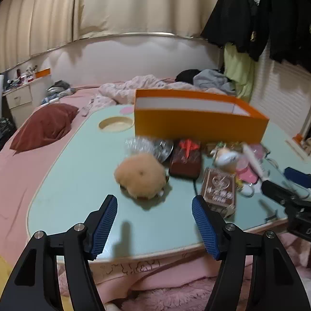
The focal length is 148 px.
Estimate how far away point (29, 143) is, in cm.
59.5
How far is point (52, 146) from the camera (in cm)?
63.3
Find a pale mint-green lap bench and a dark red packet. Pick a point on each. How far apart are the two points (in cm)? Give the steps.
Pale mint-green lap bench: at (78, 177), depth ≈ 18.0 cm
Dark red packet: at (185, 160), depth ≈ 16.9 cm
Offset in the image plane ≈ 14.1 cm
Depth offset = 18.0 − 16.9 = 1.1 cm
Straight-line distance = √(offset in the image plane² + depth offset²) = √(14.1² + 1.1²) = 14.1 cm
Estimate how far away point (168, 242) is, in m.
0.122
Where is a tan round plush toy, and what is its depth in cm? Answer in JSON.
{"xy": [141, 176], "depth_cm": 14.4}
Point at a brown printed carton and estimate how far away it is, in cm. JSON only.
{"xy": [219, 189], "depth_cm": 14.4}
